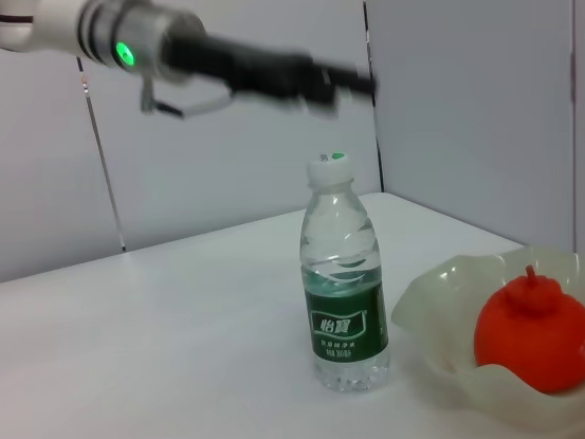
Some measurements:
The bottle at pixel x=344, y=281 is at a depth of 45.2 centimeters.
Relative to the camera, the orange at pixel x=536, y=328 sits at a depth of 44.2 centimeters.
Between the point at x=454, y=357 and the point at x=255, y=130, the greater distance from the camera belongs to the point at x=255, y=130.
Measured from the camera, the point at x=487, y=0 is 67.4 centimeters away.
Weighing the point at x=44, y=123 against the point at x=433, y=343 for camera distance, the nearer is the point at x=433, y=343.
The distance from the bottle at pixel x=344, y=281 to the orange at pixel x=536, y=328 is 13.6 centimeters.
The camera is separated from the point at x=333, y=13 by 90.2 centimeters.
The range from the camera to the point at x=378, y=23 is 89.3 centimeters.
